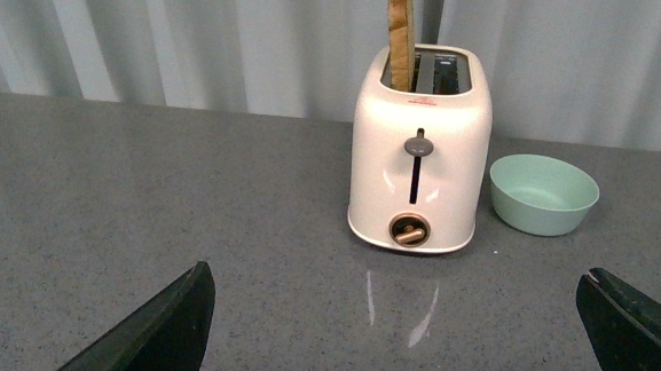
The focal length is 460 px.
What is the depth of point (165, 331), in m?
0.078
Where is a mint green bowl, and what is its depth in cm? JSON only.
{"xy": [543, 196], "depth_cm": 56.9}
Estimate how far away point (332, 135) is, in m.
0.714
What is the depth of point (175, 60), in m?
0.723
